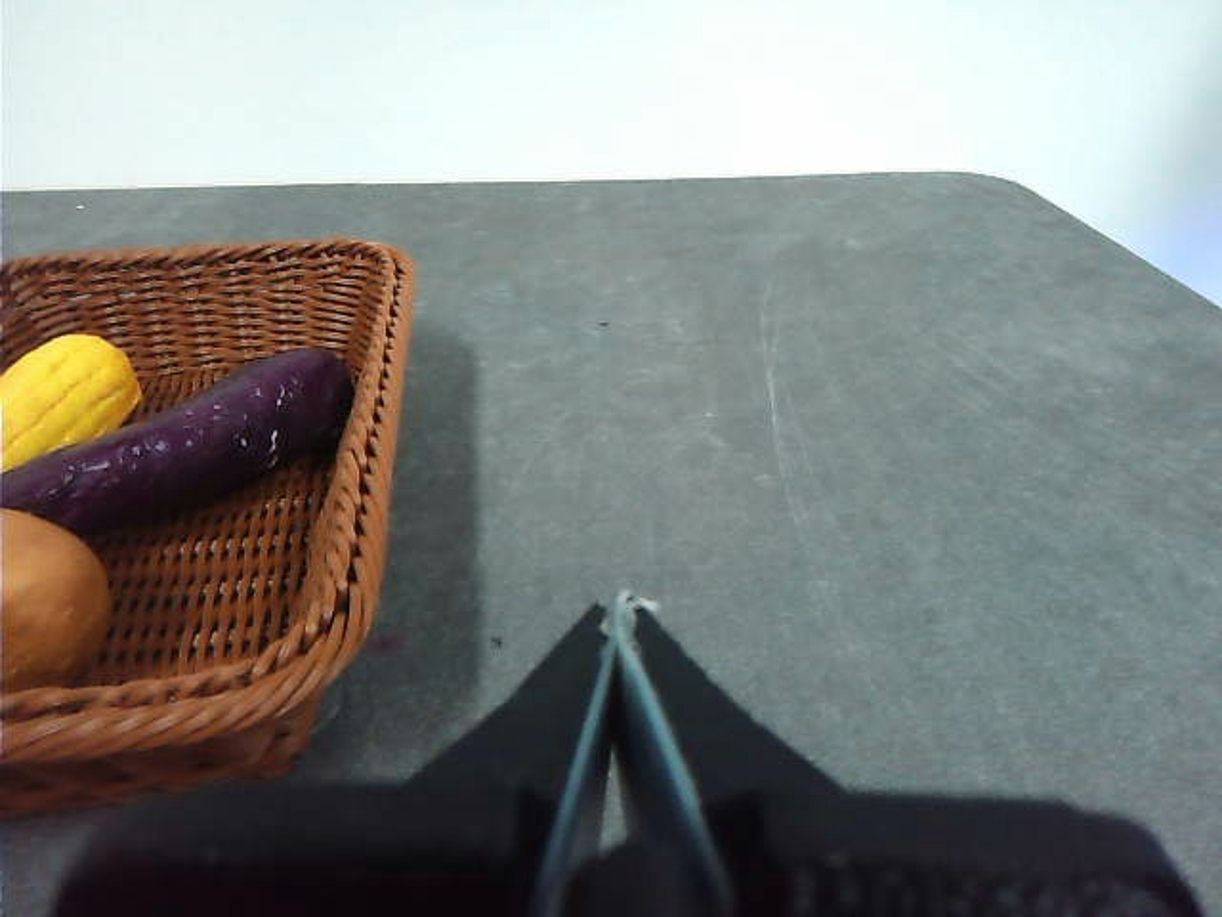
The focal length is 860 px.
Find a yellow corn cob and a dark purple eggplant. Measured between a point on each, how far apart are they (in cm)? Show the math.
Yellow corn cob: pixel (73, 386), depth ≈ 32.2 cm
Dark purple eggplant: pixel (277, 409), depth ≈ 31.6 cm
Offset across the image ≈ 7.9 cm
Depth offset = 32.2 - 31.6 = 0.6 cm
Straight-line distance = √(offset across the image² + depth offset²) = √(7.9² + 0.6²) = 7.9 cm
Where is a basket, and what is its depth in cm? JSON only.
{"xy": [249, 591], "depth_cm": 29.0}
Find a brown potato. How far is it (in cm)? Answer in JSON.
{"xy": [52, 587], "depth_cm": 22.2}
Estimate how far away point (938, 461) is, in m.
0.383
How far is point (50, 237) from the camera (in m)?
0.577
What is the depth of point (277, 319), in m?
0.407
